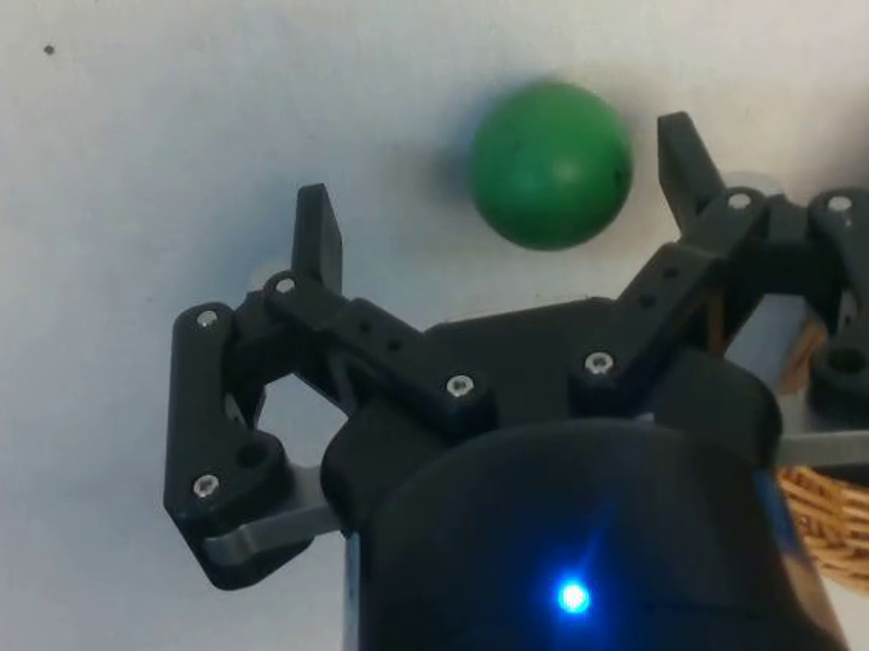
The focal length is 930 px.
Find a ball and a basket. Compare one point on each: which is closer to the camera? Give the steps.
Ball: at (552, 157), depth ≈ 22.4 cm
Basket: at (829, 508), depth ≈ 27.8 cm
Compare the depths: 22.4 < 27.8
Closer to the camera: ball
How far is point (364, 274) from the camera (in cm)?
29.7
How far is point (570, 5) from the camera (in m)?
0.242
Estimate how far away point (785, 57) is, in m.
0.248
